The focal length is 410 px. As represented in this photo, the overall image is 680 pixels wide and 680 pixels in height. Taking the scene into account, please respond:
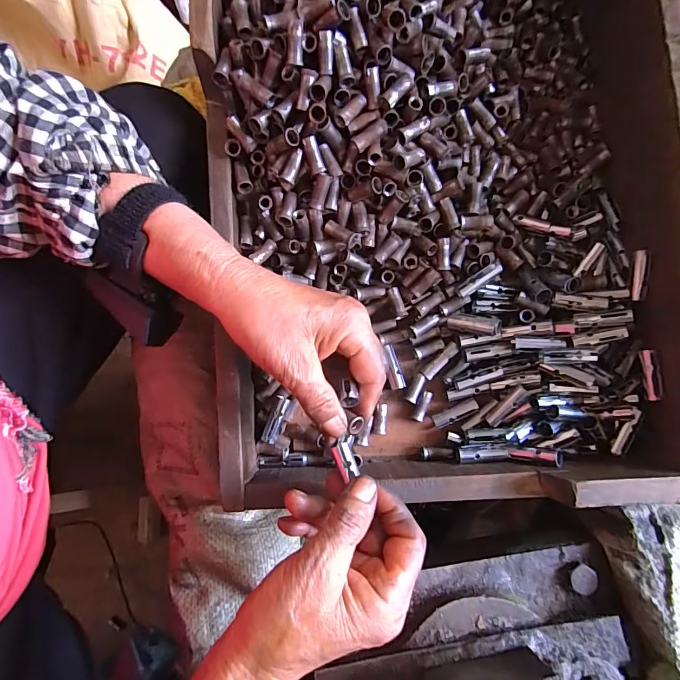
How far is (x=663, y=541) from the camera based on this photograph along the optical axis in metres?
0.281

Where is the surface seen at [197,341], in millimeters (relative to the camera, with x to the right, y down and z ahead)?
(-121, 1, 349)

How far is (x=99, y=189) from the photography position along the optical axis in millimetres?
247

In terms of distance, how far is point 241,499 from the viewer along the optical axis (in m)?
0.285

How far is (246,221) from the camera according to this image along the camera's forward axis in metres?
0.327

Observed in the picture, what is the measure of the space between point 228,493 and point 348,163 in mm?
248

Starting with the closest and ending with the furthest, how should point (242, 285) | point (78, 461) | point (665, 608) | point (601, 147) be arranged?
point (242, 285)
point (665, 608)
point (601, 147)
point (78, 461)

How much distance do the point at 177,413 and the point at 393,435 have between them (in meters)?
0.179

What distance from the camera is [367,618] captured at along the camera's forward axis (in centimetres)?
21.0

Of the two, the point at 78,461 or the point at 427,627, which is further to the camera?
the point at 78,461

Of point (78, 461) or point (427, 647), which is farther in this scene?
point (78, 461)

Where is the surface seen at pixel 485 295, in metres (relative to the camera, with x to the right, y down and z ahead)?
(0.116, -0.036, 0.328)

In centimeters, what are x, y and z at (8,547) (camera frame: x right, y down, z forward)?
(-24.3, 15.2, 30.3)

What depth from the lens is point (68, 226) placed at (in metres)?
0.241

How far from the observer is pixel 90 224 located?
0.243 metres

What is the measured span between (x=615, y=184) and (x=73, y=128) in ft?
1.266

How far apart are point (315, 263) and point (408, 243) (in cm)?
7.5

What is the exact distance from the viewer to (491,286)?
1.077 ft

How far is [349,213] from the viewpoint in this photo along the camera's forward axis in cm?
31.1

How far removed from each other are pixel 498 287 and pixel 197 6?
293 millimetres

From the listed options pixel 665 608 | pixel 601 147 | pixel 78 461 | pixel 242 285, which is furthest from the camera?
pixel 78 461

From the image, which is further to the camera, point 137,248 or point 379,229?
point 379,229

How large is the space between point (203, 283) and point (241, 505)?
155mm
